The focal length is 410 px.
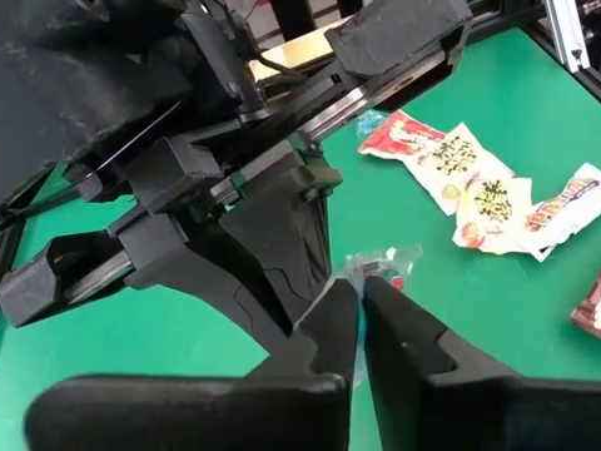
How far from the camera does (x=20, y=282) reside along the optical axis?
0.477ft

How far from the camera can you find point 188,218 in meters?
0.14

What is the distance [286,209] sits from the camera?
124 mm

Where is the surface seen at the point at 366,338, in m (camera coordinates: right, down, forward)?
(0.015, 0.026, 0.091)

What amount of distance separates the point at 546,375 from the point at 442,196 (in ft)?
0.57

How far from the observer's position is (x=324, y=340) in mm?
71

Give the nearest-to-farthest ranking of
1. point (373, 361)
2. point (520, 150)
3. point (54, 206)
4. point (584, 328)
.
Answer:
point (373, 361)
point (584, 328)
point (520, 150)
point (54, 206)

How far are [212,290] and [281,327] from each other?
0.089 ft

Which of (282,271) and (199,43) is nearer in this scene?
(199,43)

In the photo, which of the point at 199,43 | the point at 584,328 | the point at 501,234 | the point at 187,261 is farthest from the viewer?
the point at 501,234

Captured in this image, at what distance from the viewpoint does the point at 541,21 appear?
483 mm

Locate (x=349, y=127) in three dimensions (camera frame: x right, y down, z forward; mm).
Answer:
(59, -118, 486)

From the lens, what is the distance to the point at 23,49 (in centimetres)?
7.6

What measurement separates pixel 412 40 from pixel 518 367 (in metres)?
0.27

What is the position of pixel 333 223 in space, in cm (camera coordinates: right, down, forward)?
(3.4, -0.2, 41.6)

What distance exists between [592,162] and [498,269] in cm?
13.9

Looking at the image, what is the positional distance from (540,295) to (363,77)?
0.28 meters

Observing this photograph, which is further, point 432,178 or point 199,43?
point 432,178

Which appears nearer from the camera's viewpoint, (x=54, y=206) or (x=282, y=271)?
(x=282, y=271)

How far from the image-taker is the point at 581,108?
1.303 ft

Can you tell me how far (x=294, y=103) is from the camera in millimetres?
125

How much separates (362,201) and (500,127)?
16.2 cm

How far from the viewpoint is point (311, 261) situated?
0.14 meters
